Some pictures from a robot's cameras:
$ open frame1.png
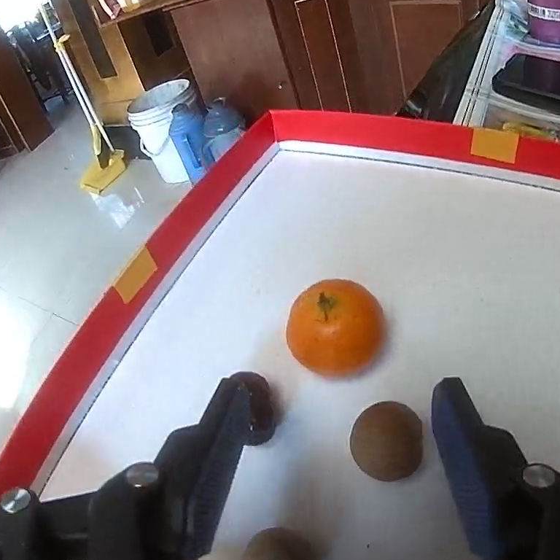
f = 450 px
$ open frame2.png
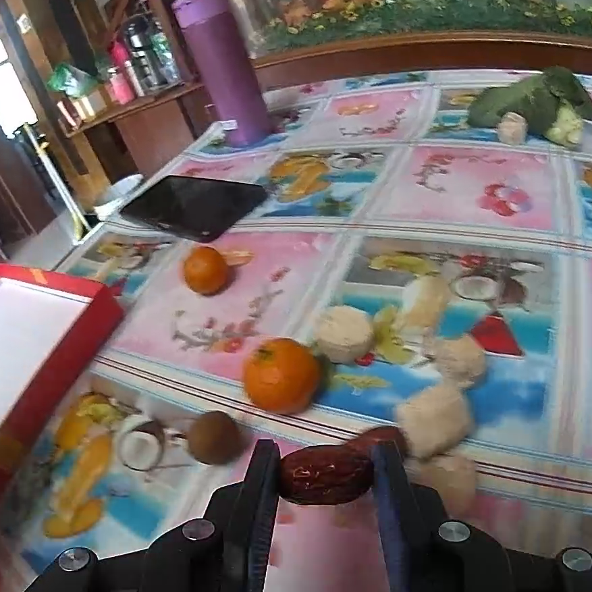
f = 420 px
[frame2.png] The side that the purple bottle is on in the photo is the left.
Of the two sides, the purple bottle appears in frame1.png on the right.
